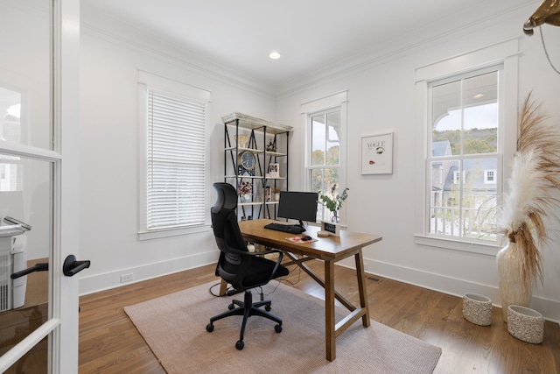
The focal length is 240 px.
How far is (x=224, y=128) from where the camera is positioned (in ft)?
12.9

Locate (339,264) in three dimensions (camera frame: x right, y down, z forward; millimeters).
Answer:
(908, 1198, 3752)

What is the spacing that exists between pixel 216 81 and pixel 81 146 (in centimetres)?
205

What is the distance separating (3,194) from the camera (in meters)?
0.65

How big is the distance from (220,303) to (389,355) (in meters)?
1.57

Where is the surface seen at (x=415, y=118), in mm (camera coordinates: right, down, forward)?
(1675, -846, 3023)

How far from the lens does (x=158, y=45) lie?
318 centimetres

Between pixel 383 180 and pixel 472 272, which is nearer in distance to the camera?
pixel 472 272

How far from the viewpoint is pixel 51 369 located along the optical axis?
777mm

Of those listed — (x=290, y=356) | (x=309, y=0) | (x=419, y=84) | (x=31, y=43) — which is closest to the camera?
(x=31, y=43)

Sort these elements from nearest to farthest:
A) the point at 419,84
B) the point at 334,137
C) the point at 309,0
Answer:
the point at 309,0
the point at 419,84
the point at 334,137

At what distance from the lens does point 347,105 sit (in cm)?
369

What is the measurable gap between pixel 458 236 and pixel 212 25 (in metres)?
3.78

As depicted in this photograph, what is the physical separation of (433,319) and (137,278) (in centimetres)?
328

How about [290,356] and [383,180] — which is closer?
[290,356]

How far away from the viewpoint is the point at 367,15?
107 inches

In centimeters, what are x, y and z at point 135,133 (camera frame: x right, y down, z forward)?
(-180, -66, 304)

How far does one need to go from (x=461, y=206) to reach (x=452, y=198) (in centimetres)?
12

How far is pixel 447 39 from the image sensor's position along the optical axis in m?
2.81

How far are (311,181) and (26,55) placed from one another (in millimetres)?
3842

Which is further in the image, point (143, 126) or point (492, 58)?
point (143, 126)

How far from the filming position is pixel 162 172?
329cm

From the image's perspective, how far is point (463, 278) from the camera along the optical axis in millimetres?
2668
